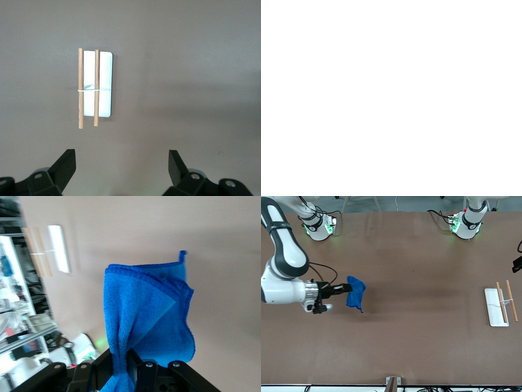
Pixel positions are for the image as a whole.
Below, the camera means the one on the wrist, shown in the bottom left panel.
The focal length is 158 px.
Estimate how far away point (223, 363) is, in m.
0.39
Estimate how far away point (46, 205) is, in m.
0.80
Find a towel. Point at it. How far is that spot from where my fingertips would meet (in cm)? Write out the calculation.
Where the fingertips would meet: at (121, 352), depth ~ 16.4 cm
Towel: at (147, 319), depth ~ 13.4 cm
Ahead = object depth - fingertip depth = 13.4 - 16.4 = -3.0 cm
Right of the fingertips ~ 2.4 cm
Down from the fingertips ~ -3.9 cm
Total distance = sqrt(ahead**2 + right**2 + down**2) = sqrt((-3.0)**2 + 2.4**2 + (-3.9)**2) = 5.5 cm
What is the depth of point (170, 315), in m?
0.14
